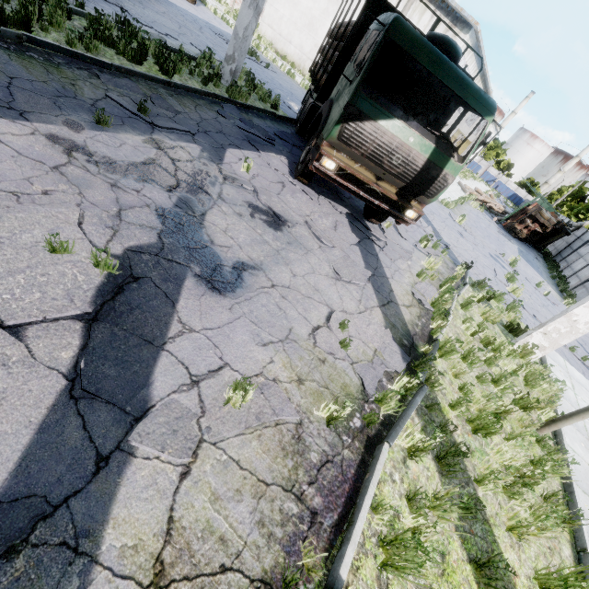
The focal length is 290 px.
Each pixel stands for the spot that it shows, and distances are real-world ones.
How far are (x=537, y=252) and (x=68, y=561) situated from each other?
118 ft

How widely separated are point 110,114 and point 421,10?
24386mm

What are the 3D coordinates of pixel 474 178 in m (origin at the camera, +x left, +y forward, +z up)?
(-34.86, 57.06, 22.56)

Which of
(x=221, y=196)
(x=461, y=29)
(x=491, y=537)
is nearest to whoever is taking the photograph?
(x=491, y=537)

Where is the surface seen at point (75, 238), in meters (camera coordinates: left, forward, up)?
(2.36, 3.16, 0.60)

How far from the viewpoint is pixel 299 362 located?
12.2ft

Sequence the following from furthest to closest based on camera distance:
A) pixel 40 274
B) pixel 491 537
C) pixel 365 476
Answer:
pixel 491 537 → pixel 365 476 → pixel 40 274

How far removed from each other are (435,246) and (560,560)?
8194mm

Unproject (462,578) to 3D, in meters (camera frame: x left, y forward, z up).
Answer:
(-1.67, 2.93, -2.82)

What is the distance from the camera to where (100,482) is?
205 cm

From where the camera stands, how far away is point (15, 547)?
169 cm

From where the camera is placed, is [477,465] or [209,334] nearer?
[209,334]

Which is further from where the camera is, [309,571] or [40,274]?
[40,274]

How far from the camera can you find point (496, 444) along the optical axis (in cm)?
466

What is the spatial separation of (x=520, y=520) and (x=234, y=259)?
498 centimetres

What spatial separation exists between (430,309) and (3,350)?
702 cm

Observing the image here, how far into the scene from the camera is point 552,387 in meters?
6.63

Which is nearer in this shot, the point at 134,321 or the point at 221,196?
the point at 134,321

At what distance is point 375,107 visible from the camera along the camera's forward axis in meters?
5.55

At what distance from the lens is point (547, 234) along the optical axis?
27.7 m

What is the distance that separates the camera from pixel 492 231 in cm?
2141

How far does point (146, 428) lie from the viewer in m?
2.34

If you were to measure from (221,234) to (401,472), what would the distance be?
13.3ft
